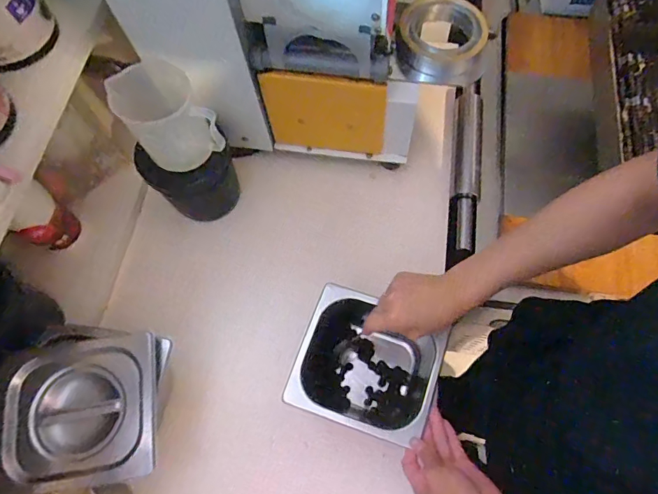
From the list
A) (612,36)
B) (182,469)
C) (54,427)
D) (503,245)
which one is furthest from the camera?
(612,36)

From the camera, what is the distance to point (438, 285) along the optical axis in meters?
0.479

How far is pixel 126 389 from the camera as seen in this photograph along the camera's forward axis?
53.3 cm

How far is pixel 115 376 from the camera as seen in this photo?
1.759 feet

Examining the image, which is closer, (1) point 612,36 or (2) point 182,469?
(2) point 182,469

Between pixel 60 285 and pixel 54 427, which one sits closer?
pixel 54 427

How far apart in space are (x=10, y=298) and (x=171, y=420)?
26.2cm

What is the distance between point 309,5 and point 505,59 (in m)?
0.501

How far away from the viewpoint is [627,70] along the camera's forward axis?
1.934ft

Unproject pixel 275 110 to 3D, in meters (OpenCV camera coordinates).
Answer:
(-0.077, -0.201, 0.650)

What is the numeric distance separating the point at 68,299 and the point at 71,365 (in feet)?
0.474

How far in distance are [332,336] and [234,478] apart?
0.225 metres

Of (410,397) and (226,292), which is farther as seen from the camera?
(226,292)

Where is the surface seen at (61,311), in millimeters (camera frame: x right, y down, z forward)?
(-372, 90, 637)

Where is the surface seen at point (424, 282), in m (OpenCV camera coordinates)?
(0.107, 0.040, 0.481)

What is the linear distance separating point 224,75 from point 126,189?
0.961ft

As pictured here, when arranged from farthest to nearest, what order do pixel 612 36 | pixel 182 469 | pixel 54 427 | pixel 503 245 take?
pixel 612 36 → pixel 182 469 → pixel 54 427 → pixel 503 245

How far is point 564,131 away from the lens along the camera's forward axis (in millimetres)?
696

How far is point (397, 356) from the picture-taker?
62.4 centimetres

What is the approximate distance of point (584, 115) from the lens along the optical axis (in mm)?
663

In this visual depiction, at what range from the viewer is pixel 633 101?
58.2cm

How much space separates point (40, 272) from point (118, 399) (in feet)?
0.771

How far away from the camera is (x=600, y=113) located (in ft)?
2.114
